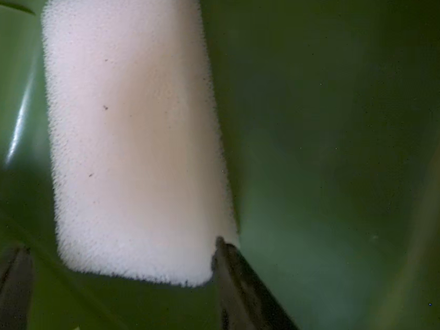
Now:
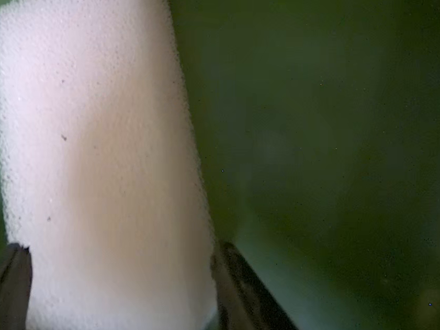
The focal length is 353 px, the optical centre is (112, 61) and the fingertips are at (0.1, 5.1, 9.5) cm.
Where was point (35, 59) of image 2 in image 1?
[82, 41]
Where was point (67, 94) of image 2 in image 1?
[109, 72]
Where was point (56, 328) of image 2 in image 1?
[94, 266]
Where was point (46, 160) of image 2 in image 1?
[89, 127]
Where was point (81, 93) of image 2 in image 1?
[121, 70]
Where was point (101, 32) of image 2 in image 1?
[139, 20]
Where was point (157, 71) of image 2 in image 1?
[187, 54]
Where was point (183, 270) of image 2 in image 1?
[202, 218]
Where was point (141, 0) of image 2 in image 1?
out of view
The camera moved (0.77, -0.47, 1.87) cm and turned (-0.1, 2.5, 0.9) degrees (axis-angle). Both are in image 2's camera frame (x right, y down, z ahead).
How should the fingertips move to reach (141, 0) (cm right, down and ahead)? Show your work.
In image 1: out of view, so can't triangulate
Estimated depth ≈ 12.2 cm
Right of the camera ≈ 1.0 cm
Down from the camera ≈ -1.9 cm
From the fingertips = (right, down, depth) - fingertips = (1.0, -1.9, 12.2) - (0.1, 5.1, 9.5) = (0.9, -7.0, 2.7) cm
Would the fingertips close on that exact spot? no
